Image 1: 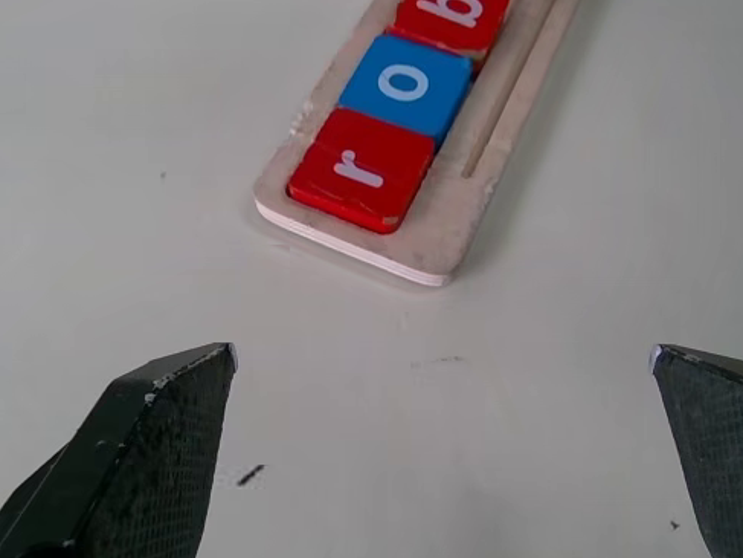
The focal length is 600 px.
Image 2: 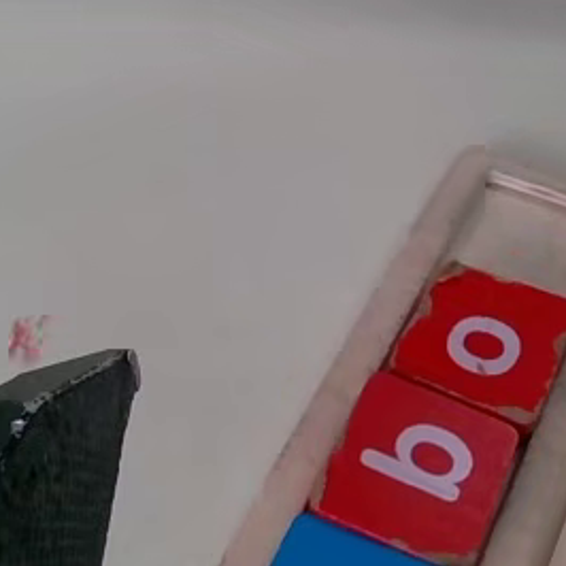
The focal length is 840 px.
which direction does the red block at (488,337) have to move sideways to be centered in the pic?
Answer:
left
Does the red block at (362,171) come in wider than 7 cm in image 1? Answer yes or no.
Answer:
No
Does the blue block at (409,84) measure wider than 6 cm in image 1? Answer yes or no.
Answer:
No
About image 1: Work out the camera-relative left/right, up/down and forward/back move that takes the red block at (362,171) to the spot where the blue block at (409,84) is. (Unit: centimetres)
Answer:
1.3 to the right / 2.8 up / 1.2 forward
